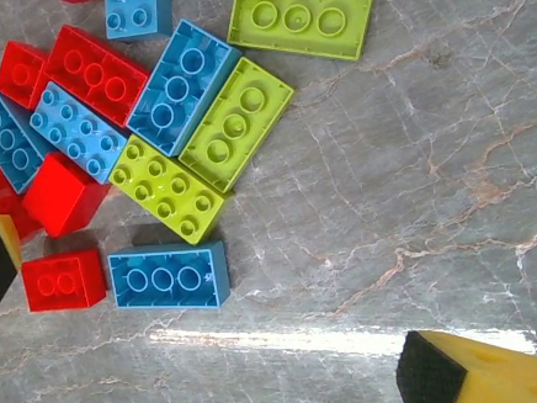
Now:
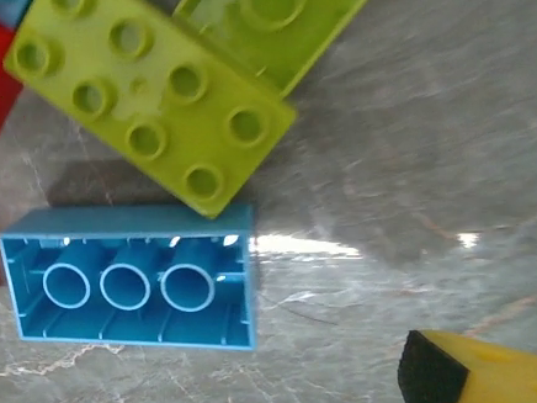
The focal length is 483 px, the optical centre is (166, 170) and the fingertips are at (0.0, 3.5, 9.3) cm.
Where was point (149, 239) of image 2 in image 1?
[171, 255]
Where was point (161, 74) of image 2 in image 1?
[169, 181]
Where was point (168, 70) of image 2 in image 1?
[170, 179]
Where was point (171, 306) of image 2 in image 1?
[183, 288]
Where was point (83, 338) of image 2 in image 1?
[145, 305]
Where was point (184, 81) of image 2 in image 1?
[178, 184]
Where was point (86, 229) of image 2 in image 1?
[145, 252]
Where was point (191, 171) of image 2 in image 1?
[182, 223]
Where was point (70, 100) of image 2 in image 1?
[134, 194]
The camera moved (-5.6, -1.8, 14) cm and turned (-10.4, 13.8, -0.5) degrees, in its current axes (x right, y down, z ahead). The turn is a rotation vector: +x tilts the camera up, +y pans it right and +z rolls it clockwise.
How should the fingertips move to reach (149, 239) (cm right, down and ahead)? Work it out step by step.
Same point in image 1: (171, 255)
Lens distortion: small
With the camera's turn undone = (171, 255) rotated by (10.4, -13.8, 0.5) degrees = (53, 167)
Shift in x = 53 - 149 = -96 px
Pixels from centre = 53 - 166 = -113 px
Depth = (focal length × move right - pixels from centre × move ahead) / shift = (483 × (-5.6) - (-113) × 14) / (-96) = (-2704.8 - (-1582)) / (-96) = -1122.8 / (-96) = 11.7 cm
Right of the camera = (x - centre x) × depth / focal length = (149 - 166) × 11.7 / 483 = -0.4 cm
Down from the camera = (y - centre y) × depth / focal length = (239 - 170) × 11.7 / 483 = 1.7 cm
From the fingertips = (right, down, depth) - fingertips = (-0.4, 1.7, 11.7) - (0.0, 3.5, 9.3) = (-0.4, -1.8, 2.4) cm
Between the fingers? no
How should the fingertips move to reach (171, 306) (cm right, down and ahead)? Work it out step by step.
Same point in image 1: (183, 288)
Lens distortion: small
With the camera's turn undone = (183, 288) rotated by (10.4, -13.8, 0.5) degrees = (65, 199)
Shift in y = 199 - 306 = -107 px
Pixels from centre = 199 - 170 = 29 px
Depth = (focal length × move down - pixels from centre × move ahead) / shift = (483 × (-1.8) - 29 × 14) / (-107) = (-869.4 - 406) / (-107) = -1275.4 / (-107) = 11.9 cm
Right of the camera = (x - centre x) × depth / focal length = (171 - 166) × 11.9 / 483 = 0.1 cm
Down from the camera = (y - centre y) × depth / focal length = (306 - 170) × 11.9 / 483 = 3.4 cm
From the fingertips = (right, down, depth) - fingertips = (0.1, 3.4, 11.9) - (0.0, 3.5, 9.3) = (0.1, -0.1, 2.6) cm
Between the fingers? no
